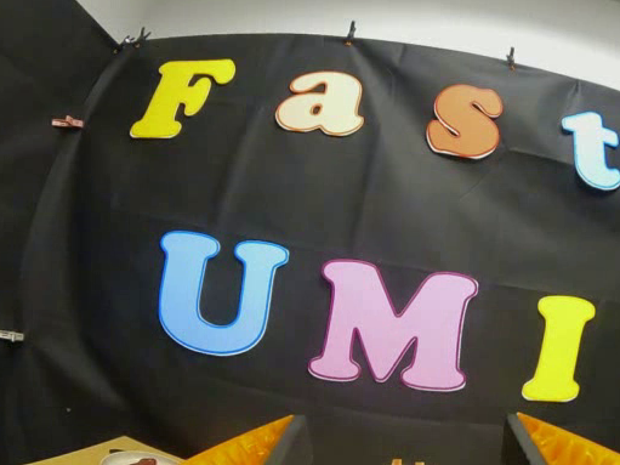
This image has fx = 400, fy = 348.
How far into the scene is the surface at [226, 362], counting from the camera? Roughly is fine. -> 84 centimetres
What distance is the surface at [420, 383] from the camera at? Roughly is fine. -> 75 centimetres
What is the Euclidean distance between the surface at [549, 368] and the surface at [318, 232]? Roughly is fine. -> 64 centimetres
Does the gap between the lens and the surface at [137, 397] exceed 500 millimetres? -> Yes
